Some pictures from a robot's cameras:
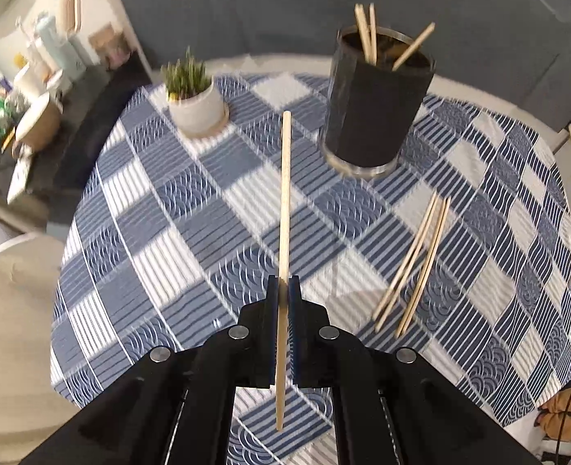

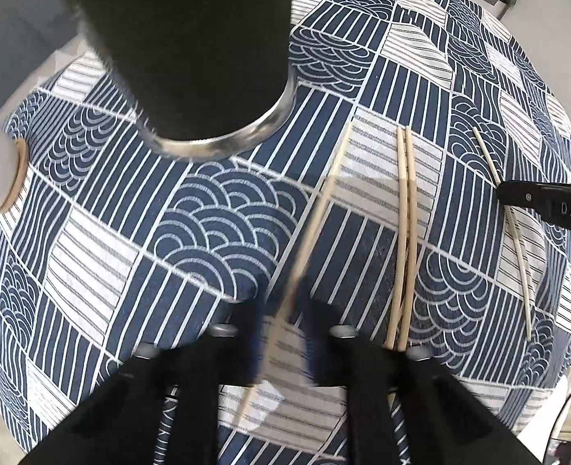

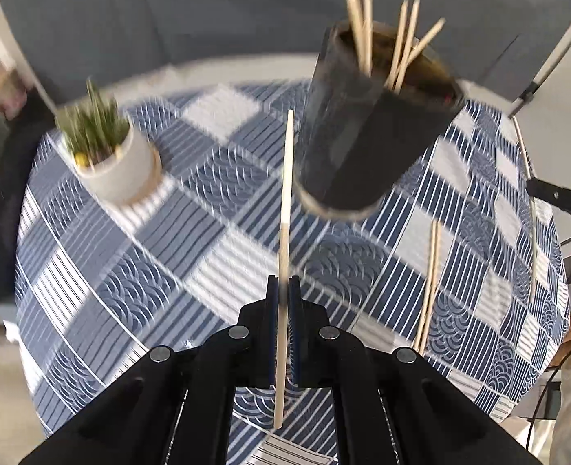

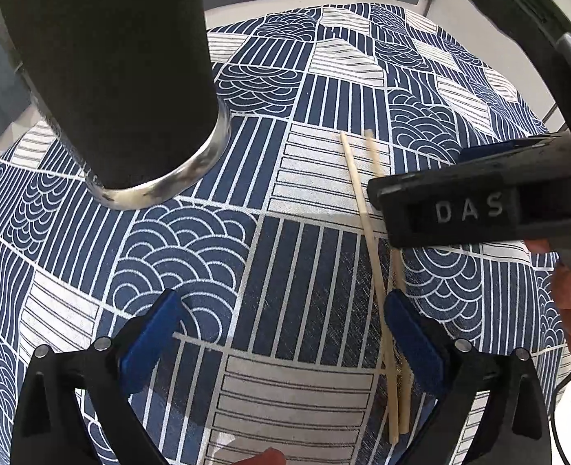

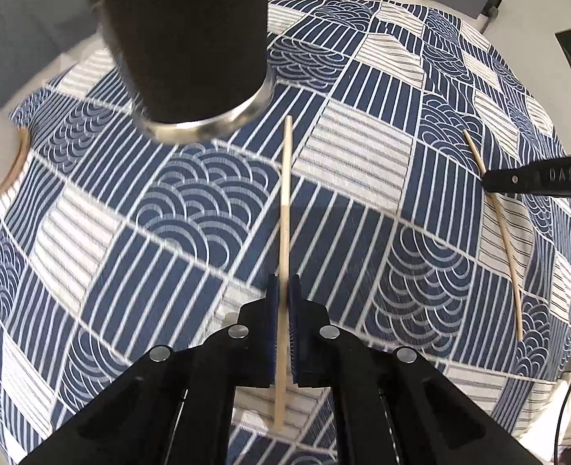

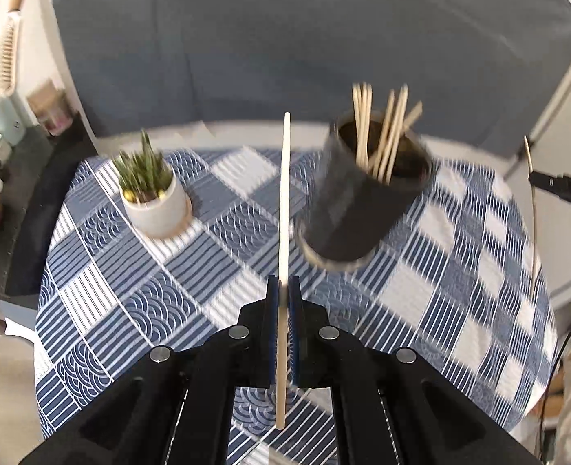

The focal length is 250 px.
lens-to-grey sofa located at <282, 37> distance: 283 mm
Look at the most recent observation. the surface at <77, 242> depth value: 266 mm
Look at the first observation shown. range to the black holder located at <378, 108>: 207 mm
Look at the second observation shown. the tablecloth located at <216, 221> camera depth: 134 mm
